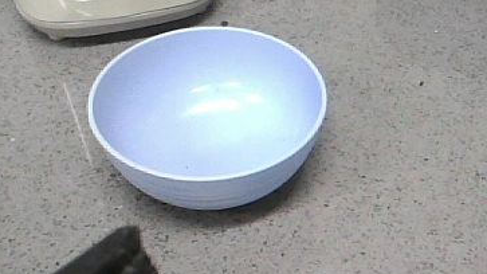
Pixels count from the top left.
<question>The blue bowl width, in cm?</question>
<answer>approx. 12.7 centimetres</answer>
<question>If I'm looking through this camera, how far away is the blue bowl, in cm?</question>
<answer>approx. 42.9 centimetres</answer>
